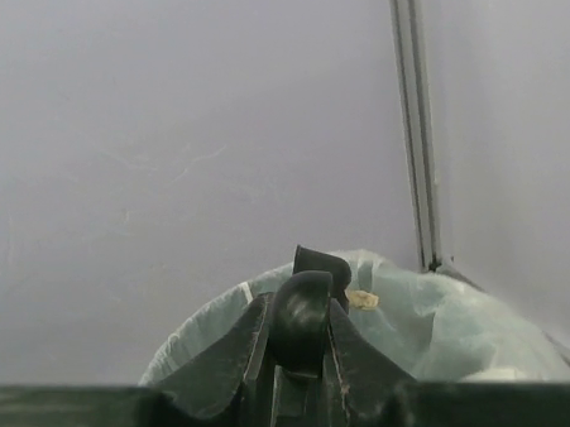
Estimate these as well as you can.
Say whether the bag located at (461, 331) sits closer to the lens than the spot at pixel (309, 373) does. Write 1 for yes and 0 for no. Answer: 0
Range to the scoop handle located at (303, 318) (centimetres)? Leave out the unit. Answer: 11.2
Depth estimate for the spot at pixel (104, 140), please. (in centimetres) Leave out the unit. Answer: 60.6
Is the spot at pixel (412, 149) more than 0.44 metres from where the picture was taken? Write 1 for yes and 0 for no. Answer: 1
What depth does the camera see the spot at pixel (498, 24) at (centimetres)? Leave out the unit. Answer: 54.7
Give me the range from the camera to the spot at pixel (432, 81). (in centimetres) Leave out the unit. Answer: 69.2
